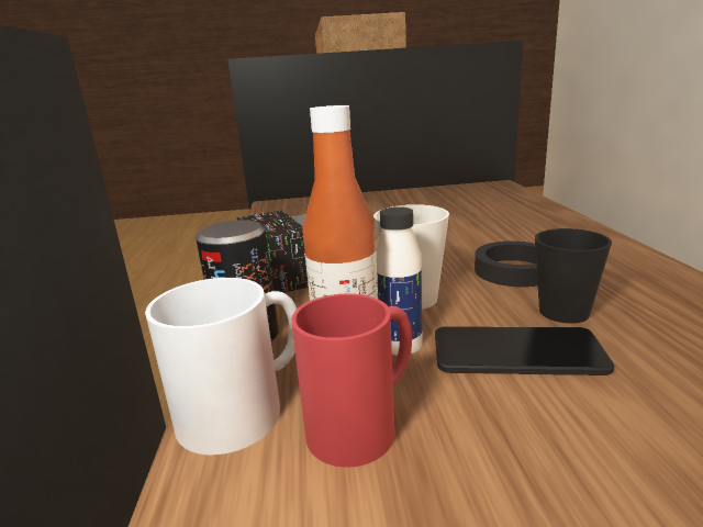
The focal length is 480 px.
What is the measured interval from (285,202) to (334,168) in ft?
2.339

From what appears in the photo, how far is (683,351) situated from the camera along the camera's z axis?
43.4cm

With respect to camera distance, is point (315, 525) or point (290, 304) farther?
point (290, 304)

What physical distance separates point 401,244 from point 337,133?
0.385ft

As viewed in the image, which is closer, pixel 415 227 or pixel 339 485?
pixel 339 485

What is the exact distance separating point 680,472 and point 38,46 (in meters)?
1.069

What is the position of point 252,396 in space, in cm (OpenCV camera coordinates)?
(-7.2, 9.7, 34.7)

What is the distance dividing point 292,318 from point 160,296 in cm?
11.2

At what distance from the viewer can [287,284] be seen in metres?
0.607

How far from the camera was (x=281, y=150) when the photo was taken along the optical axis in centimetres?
105.5

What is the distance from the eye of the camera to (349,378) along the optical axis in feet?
0.999

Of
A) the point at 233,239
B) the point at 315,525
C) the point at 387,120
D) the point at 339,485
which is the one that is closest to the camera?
the point at 315,525

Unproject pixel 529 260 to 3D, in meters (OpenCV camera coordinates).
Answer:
(0.243, -0.004, 0.650)

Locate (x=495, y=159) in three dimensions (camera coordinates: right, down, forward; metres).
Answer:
(0.336, -0.241, 1.111)

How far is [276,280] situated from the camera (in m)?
0.599

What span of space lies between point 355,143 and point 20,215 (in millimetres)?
645

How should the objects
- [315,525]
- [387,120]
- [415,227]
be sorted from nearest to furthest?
[315,525] → [415,227] → [387,120]

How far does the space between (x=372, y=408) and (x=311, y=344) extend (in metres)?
0.063

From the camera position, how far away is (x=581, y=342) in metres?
0.445

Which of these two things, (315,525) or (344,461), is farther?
(344,461)

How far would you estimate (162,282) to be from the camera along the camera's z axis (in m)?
2.451

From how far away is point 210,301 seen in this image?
39.2 cm

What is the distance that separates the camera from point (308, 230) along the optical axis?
1.247ft
